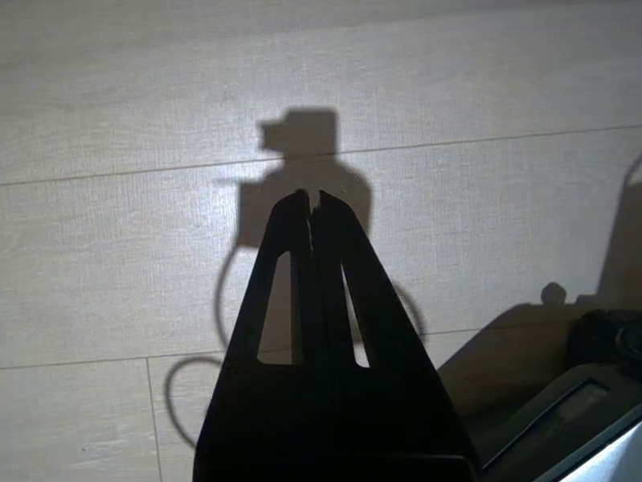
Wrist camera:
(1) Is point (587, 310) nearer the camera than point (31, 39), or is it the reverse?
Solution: Point (31, 39).
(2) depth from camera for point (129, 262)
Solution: Approx. 532 mm.
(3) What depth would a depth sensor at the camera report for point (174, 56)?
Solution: Approx. 514 mm.
